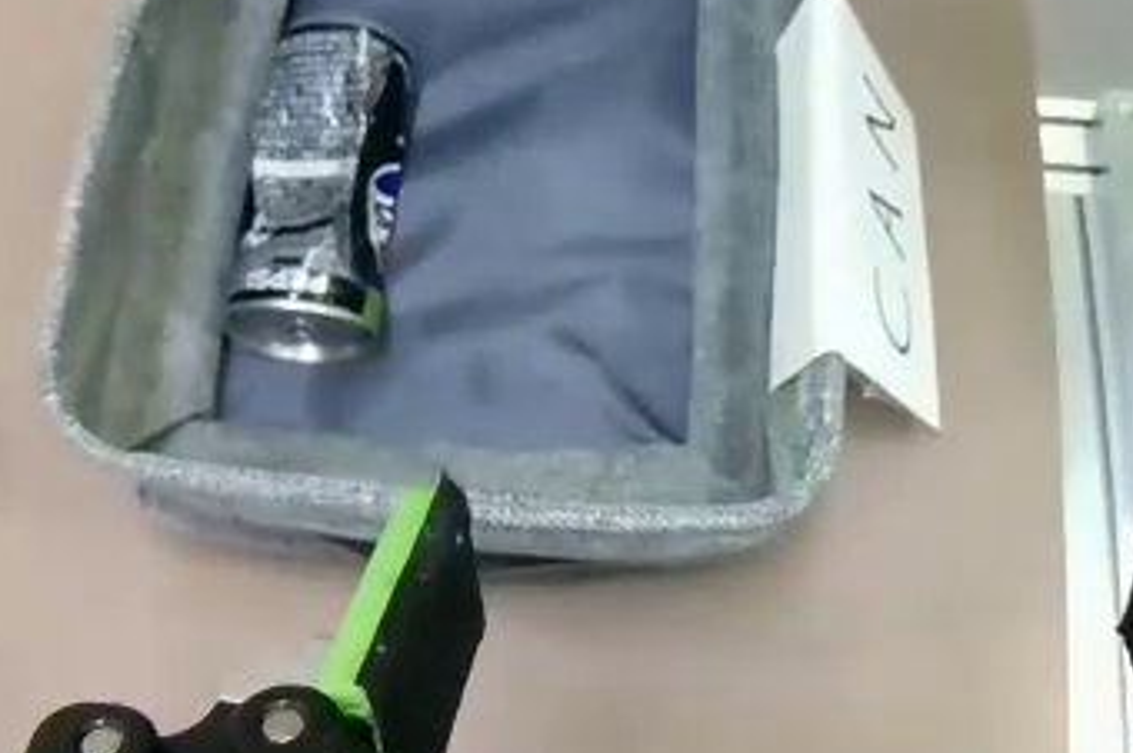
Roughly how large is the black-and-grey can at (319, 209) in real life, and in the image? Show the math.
Physical span ~ 11.8 cm
Endpoints: (301, 362), (342, 24)
Span in pixels = sqrt((342 - 301)**2 + (362 - 24)**2) = 340 px
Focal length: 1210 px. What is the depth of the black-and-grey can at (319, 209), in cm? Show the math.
Distance from the camera = focal length * physical span / span in pixels = 1210 * 11.8 / 340 = 42.0 cm
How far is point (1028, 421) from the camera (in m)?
0.395
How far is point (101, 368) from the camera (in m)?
0.298
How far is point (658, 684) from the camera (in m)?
0.361
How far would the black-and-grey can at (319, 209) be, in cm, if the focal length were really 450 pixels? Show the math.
Distance from the camera = focal length * physical span / span in pixels = 450 * 11.8 / 340 = 15.6 cm
